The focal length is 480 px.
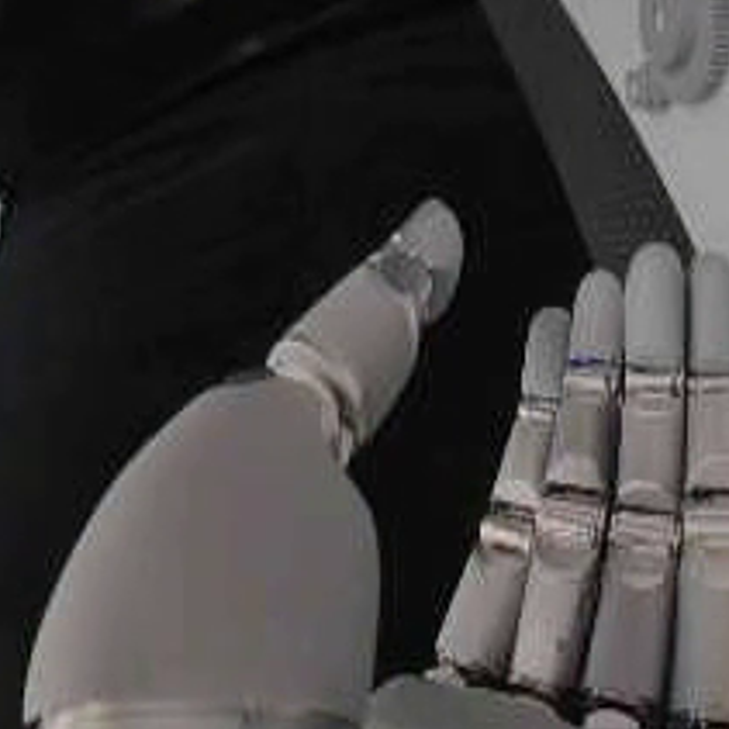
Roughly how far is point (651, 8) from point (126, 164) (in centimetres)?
134.9

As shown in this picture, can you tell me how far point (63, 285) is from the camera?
1112mm

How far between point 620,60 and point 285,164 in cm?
94.2

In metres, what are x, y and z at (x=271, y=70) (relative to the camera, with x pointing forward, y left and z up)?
(1.197, 0.260, 0.636)

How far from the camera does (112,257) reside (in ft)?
3.615

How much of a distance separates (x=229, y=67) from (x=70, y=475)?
88.8cm

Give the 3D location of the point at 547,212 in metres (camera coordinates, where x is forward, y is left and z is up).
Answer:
(0.896, -0.363, 0.251)

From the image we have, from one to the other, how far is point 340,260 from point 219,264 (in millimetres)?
278

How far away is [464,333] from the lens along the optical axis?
2.402 ft

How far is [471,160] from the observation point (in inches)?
39.01

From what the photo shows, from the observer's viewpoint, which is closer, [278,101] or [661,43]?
[661,43]

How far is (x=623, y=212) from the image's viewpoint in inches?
10.73

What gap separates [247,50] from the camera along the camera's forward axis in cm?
112.7

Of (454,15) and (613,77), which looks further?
(454,15)

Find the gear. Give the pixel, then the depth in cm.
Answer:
(682, 12), 14.1 cm

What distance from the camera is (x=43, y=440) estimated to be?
0.973 m

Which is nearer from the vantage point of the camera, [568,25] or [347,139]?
[568,25]

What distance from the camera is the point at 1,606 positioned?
2.816ft
